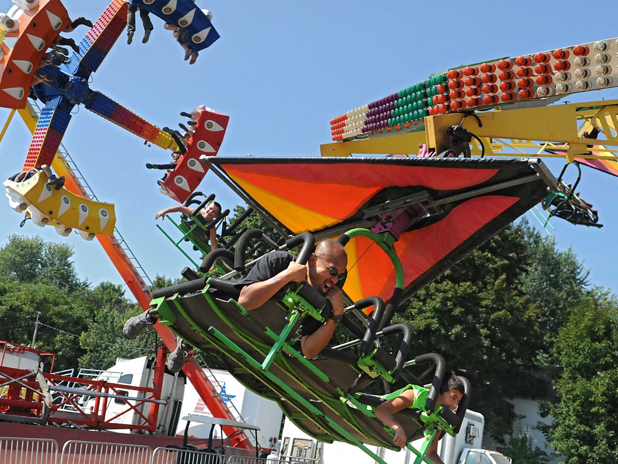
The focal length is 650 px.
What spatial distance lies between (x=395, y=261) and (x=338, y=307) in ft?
5.90

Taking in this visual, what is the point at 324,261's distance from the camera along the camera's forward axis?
551 cm

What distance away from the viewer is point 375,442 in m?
6.78

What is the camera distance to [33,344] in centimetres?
3058

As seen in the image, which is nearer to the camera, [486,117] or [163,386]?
[486,117]

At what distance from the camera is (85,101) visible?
11650mm

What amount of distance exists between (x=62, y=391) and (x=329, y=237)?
6355 millimetres

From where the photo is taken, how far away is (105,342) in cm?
4028

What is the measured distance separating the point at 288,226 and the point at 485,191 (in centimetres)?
299

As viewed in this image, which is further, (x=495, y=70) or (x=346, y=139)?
(x=346, y=139)

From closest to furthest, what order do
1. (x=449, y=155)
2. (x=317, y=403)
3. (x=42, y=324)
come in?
1. (x=317, y=403)
2. (x=449, y=155)
3. (x=42, y=324)

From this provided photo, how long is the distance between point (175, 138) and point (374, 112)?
145 inches

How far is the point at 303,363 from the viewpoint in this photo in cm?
567

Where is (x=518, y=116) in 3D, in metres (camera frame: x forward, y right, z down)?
(8.98, 2.88, -1.58)

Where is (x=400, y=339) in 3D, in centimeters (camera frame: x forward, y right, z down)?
(2476, 347, 410)

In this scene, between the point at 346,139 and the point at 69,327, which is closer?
the point at 346,139

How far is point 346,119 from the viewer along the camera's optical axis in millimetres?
12231

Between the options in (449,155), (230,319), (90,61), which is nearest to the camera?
(230,319)

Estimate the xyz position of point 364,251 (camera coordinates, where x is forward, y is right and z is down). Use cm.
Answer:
(875, 75, 26)

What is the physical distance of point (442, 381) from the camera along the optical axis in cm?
634

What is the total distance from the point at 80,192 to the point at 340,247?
9474 mm

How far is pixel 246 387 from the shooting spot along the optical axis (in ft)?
23.4

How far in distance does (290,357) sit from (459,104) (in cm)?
494
